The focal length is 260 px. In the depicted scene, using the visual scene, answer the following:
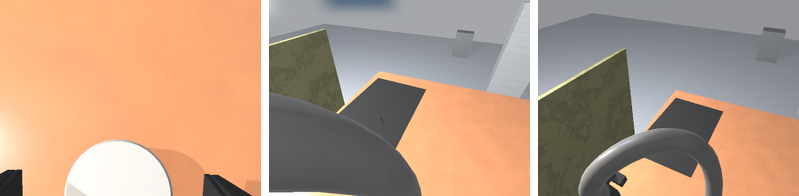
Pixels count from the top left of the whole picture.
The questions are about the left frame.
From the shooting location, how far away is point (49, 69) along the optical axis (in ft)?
0.579

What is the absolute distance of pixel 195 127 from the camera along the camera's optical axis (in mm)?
163

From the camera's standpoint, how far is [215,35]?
17.9 cm

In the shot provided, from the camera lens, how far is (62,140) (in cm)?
16.4

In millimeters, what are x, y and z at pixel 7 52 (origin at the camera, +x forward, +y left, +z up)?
(181, 87, 32)

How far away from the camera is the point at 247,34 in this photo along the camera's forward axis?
178mm

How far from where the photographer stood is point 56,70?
17.6cm

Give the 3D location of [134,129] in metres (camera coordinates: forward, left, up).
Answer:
(0.164, -0.002, -0.020)

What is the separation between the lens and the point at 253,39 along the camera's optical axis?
0.581 feet

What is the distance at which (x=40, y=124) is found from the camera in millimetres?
167

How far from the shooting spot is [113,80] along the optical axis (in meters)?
0.173

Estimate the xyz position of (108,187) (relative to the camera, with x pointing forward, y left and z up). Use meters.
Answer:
(0.122, 0.010, -0.042)

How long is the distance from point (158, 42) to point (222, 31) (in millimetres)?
44
